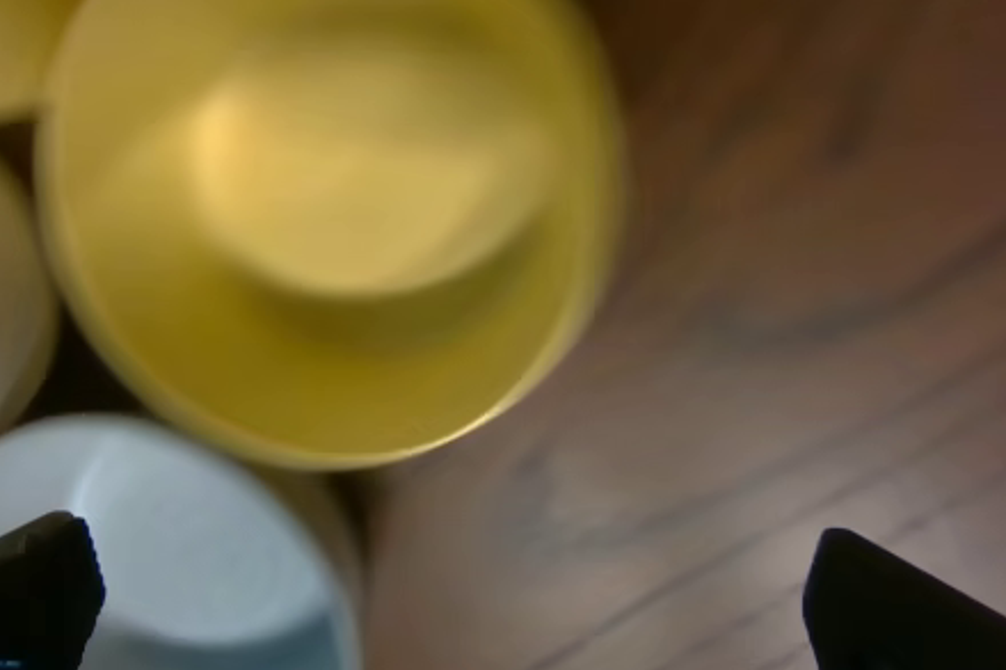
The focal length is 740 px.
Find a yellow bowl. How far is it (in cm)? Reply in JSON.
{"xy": [328, 371], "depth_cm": 19.3}
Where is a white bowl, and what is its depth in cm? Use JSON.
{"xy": [222, 648], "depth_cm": 23.3}
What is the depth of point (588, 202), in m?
0.182
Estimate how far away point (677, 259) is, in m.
0.183
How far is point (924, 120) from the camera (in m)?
0.166
